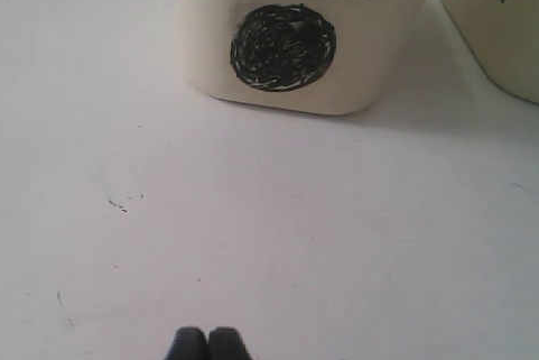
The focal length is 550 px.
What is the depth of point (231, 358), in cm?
10.1
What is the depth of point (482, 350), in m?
0.23
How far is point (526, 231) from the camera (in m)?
0.27
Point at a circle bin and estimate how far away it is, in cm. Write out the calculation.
Position in the image: (290, 44)
Opposite edges: (180, 45), (399, 45)
Apparent size = 399 − 180 = 219 px
True size ≈ 11.2 cm
Distance from the camera = focal length × true size / apparent size = 550 × 11.2 / 219 = 28.1 cm
